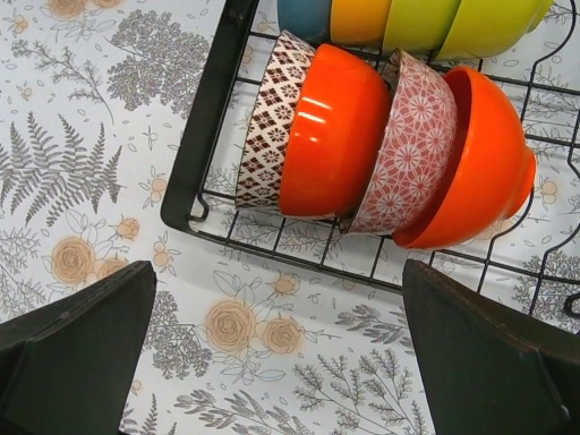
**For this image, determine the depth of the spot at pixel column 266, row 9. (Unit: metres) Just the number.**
0.366

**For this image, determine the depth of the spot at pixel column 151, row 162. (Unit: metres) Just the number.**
0.367

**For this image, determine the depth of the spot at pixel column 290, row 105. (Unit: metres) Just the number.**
0.234

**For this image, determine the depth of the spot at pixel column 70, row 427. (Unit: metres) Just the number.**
0.090

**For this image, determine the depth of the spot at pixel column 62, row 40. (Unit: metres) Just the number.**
0.391

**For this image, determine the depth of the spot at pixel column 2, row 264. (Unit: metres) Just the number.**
0.379

